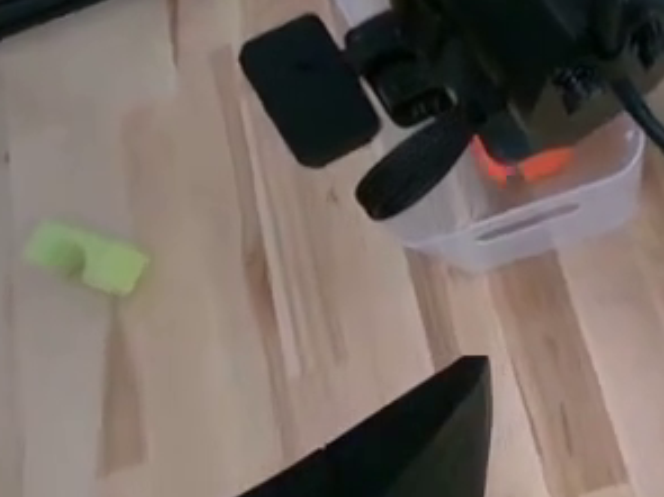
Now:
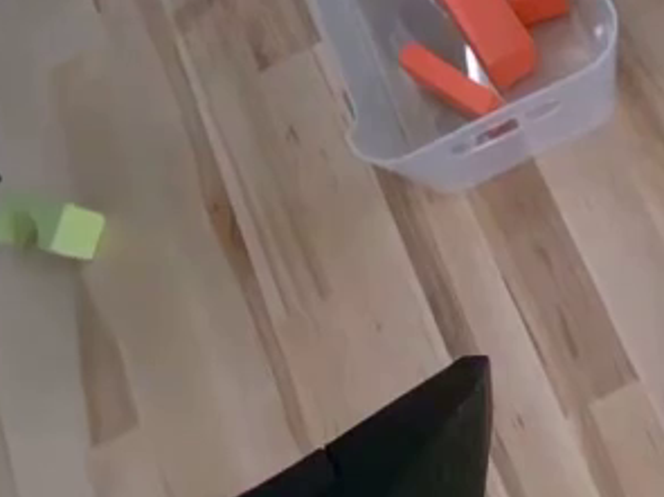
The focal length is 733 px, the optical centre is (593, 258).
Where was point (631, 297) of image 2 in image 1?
[632, 397]
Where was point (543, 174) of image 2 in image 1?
[562, 266]
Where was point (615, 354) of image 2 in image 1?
[610, 451]
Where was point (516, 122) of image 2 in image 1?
[542, 217]
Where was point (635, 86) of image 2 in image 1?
[660, 192]
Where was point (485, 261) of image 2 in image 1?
[496, 344]
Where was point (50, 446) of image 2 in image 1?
[61, 470]
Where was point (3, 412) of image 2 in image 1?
[23, 431]
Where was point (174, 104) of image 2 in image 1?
[228, 158]
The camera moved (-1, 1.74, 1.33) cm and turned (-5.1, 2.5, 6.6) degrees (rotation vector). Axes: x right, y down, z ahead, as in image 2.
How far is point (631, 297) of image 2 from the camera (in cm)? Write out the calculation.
Match in image 1: (632, 397)
Lens distortion: small
Without the rotation = (632, 397) rotated by (5.1, -2.5, -6.6) degrees = (612, 327)
Parallax in y = 327 - 297 = 30 px
Pixels from centre = 327 - 258 = 69 px
Depth = (focal length * move down - pixels from centre * move ahead) / parallax = (733 * 1.74 - 69 * 1.33) / 30 = (1275.42 - 91.77) / 30 = 1183.65 / 30 = 39.5 cm
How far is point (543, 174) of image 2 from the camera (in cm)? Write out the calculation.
Match in image 1: (562, 266)
Lens distortion: small
Without the rotation = (562, 266) rotated by (5.1, -2.5, -6.6) degrees = (527, 206)
Parallax in y = 206 - 174 = 32 px
Pixels from centre = 206 - 258 = -52 px
Depth = (focal length * move down - pixels from centre * move ahead) / parallax = (733 * 1.74 - (-52) * 1.33) / 32 = (1275.42 - (-69.16)) / 32 = 1344.58 / 32 = 42.0 cm
